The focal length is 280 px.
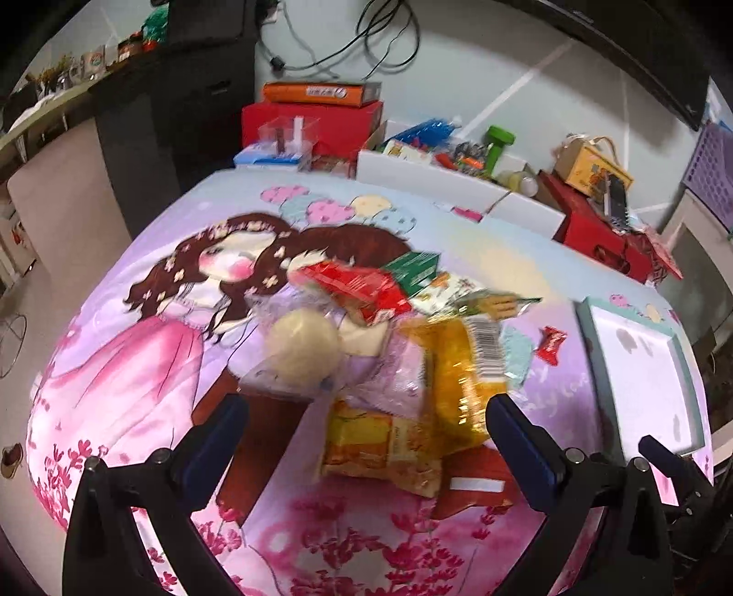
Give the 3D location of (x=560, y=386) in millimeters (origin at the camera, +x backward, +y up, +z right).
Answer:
(-234, -73, 203)

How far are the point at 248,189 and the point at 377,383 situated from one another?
1.154 ft

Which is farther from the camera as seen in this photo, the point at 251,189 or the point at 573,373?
the point at 251,189

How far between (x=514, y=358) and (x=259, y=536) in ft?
0.805

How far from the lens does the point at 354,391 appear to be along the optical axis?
7.62 inches

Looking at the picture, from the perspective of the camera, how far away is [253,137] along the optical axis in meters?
0.521

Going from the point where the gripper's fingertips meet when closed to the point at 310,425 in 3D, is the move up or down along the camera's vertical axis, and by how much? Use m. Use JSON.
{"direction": "down", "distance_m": 0.046}

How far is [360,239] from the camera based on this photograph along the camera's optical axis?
32.7cm

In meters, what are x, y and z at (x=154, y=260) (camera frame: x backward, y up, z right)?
(-0.262, 0.065, -0.251)

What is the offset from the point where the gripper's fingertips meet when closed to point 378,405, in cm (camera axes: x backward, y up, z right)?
(-5.5, -2.7, 1.0)

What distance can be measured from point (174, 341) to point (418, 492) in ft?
0.767

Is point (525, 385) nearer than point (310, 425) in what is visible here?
No

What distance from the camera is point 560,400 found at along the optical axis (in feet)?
0.733

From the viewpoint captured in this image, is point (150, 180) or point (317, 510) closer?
point (317, 510)

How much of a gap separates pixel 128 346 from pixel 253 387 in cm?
14.1

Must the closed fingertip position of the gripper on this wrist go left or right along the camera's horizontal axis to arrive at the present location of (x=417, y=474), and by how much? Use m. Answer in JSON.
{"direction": "right", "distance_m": 0.033}

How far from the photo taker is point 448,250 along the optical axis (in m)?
0.339

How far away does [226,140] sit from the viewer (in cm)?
50.0

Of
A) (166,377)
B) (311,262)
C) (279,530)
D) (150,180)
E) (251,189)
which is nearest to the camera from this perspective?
(279,530)

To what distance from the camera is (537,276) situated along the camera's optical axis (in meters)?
0.338

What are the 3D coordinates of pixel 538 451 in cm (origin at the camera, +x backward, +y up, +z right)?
(-6.6, -4.1, 5.2)

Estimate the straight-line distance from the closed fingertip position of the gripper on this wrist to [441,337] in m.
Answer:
0.074

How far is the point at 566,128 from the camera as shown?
482 millimetres

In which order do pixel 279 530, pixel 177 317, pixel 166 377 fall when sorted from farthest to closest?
pixel 177 317
pixel 166 377
pixel 279 530

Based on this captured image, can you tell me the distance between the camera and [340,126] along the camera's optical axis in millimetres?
493

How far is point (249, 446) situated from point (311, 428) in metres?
0.049

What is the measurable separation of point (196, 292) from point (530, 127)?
0.821 m
